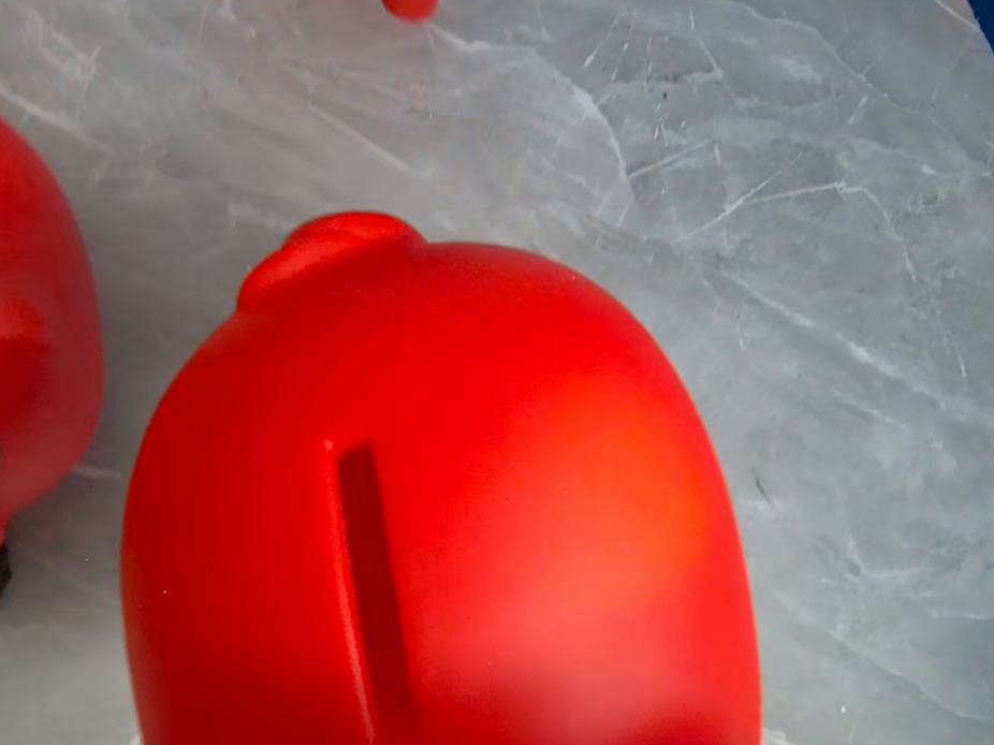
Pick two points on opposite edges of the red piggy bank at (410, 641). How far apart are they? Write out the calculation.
Actual size ≈ 8.2 cm
Edges: (127, 641), (757, 641)
Size in the image = 757 - 127 = 630 px
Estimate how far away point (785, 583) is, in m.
0.341
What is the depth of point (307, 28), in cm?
32.4
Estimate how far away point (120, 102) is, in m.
0.285
